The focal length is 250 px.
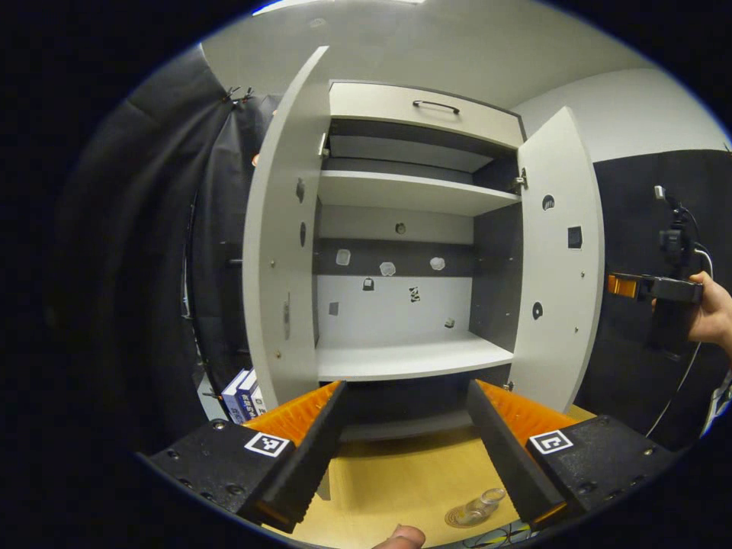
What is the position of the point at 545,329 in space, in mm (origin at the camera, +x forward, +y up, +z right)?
(377, -125, 352)

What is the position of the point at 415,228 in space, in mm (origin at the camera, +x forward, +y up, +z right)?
(720, 161, 147)

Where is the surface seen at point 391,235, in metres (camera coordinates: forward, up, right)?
(0.716, 0.131, 0.074)

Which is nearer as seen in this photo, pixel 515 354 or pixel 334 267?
pixel 515 354

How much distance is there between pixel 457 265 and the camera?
72.8 centimetres

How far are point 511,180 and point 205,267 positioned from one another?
951 mm

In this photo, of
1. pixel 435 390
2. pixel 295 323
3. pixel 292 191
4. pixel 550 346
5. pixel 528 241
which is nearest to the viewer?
pixel 292 191

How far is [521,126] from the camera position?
17.12 inches

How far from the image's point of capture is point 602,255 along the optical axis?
0.256 metres

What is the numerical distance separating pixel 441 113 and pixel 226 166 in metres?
0.723

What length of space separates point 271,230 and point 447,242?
2.071 ft

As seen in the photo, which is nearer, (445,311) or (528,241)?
(528,241)

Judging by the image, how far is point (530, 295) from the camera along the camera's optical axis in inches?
17.12

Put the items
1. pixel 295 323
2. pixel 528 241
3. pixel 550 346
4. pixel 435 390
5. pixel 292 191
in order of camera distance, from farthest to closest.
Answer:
pixel 435 390 → pixel 528 241 → pixel 550 346 → pixel 295 323 → pixel 292 191

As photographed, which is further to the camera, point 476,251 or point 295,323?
point 476,251

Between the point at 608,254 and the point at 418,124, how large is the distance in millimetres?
1026

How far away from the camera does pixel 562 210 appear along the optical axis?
0.338 meters

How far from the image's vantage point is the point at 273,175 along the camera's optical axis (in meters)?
0.182

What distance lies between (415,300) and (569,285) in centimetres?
45.6

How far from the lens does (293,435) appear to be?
84 millimetres

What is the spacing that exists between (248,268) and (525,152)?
2.031ft

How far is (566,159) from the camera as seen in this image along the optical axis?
30.2 cm

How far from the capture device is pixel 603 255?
0.256 m
